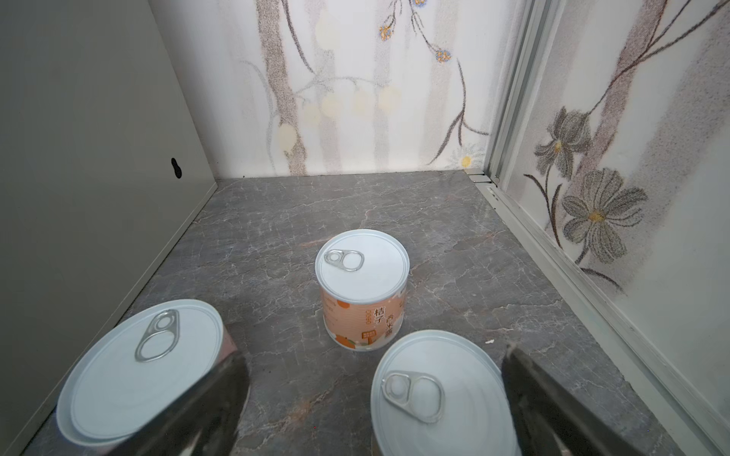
**Is it an upward or downward move in the gripper's image to point at the floor can near column 439, row 407?
Options: up | down**
down

**Distance from the jaw tips to the floor can near column 439, row 407 along the approach axis?**
1.5 cm

**how far left or right do the fingers have to go to be in line with the floor can near column 439, row 407
Options: left by 3.4 cm | right by 3.4 cm**
right by 3.4 cm

